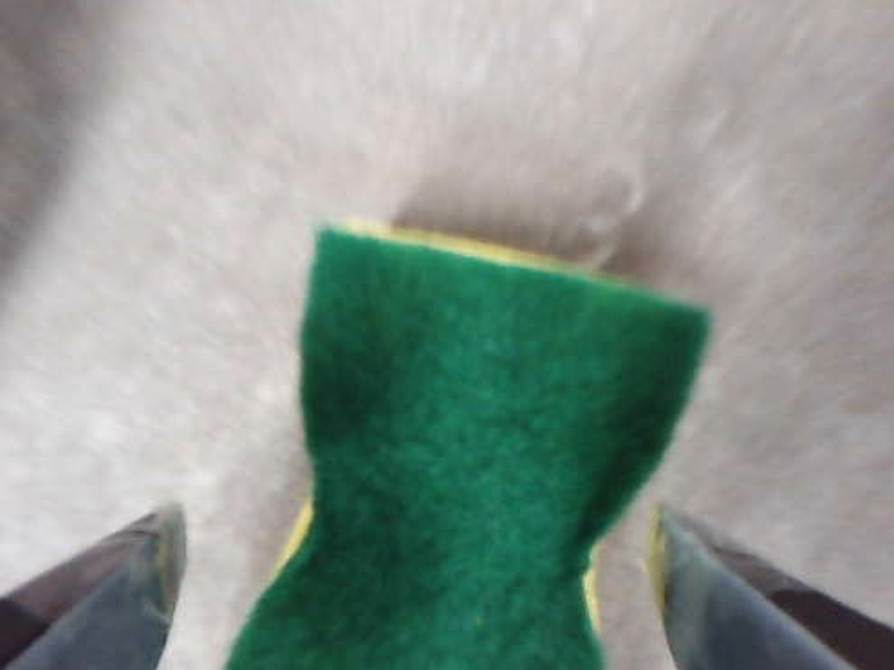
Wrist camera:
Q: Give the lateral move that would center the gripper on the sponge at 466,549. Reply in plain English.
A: 8 mm right or so.
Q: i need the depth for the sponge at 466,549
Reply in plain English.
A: Approximately 128 mm.
